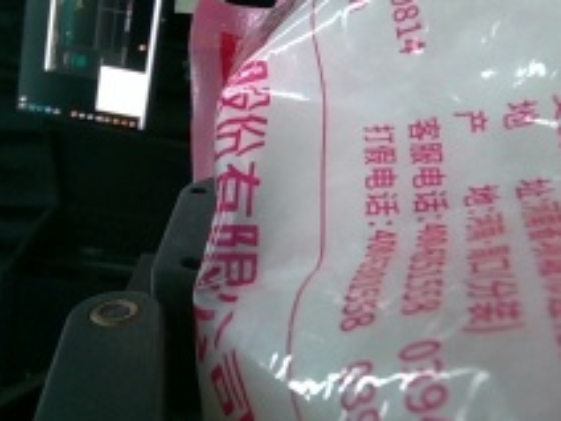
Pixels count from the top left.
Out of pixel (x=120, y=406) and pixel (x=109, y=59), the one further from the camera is pixel (x=109, y=59).
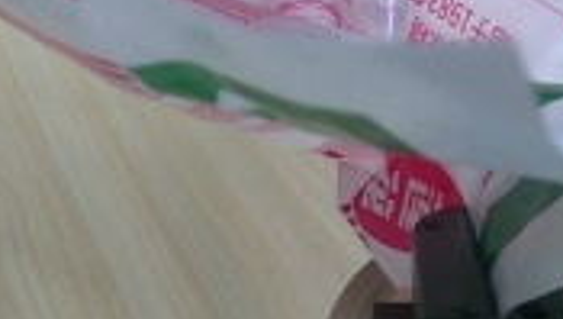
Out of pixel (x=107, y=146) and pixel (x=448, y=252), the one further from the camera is pixel (x=107, y=146).
